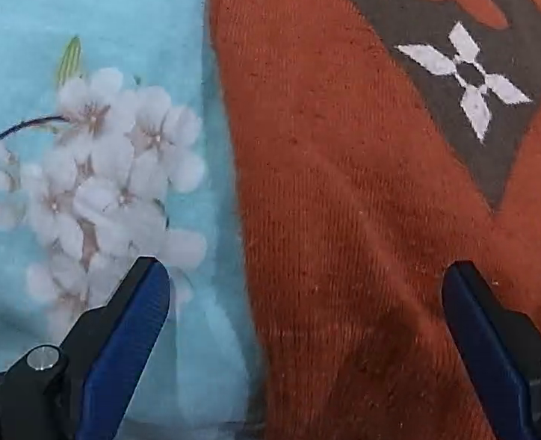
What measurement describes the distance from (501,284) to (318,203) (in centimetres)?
6.9

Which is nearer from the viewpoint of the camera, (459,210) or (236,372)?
(236,372)

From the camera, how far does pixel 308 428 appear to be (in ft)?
0.386

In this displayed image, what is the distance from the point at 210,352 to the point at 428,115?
0.105 metres

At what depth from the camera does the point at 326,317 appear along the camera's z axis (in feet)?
0.398

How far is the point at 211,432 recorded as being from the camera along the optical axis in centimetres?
11.8

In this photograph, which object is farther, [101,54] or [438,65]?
[438,65]

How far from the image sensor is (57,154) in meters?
0.110

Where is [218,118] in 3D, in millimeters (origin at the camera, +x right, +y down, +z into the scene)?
(-15, -29, 130)

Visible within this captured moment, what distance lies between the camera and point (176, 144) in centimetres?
12.3

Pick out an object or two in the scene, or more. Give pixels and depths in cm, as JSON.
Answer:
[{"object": "dark panel", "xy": [435, 16], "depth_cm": 17.0}]

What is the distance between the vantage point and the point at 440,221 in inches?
5.34

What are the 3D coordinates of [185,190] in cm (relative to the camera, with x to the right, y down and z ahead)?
(-2.3, -0.8, 12.2)

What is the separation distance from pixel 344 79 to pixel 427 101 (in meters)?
0.033

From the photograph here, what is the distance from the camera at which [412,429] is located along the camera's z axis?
0.123 metres

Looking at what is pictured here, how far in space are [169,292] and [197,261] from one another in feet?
0.038

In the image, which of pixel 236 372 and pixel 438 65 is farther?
pixel 438 65

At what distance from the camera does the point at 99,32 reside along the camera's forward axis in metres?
0.121
